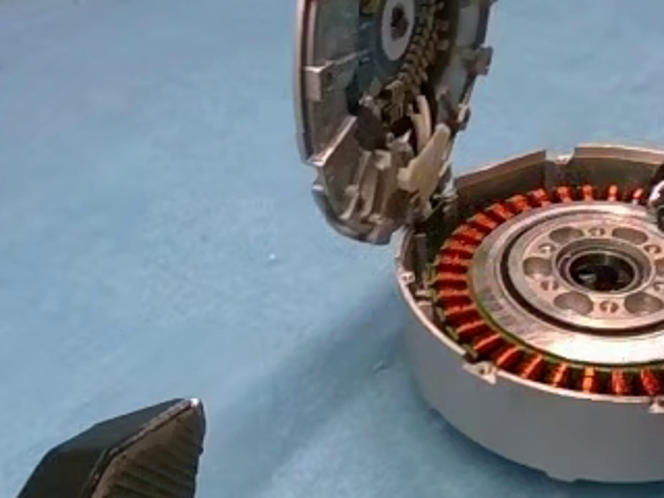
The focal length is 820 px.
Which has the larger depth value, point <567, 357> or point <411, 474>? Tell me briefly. My answer is point <411, 474>.
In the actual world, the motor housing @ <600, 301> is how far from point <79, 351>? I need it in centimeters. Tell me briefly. Roughly 14.8 centimetres in a straight line.
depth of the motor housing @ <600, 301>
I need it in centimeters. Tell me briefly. Approximately 17.4 centimetres.
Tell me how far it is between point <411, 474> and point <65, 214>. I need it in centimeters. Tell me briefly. Around 16.7 centimetres.
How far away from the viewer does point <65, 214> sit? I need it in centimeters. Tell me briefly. 29.6 centimetres or so.
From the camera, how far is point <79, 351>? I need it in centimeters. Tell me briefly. 24.1 centimetres from the camera.
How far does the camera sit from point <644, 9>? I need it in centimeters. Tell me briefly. Looks like 38.8 centimetres.
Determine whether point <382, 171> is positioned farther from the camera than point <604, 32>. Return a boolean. false
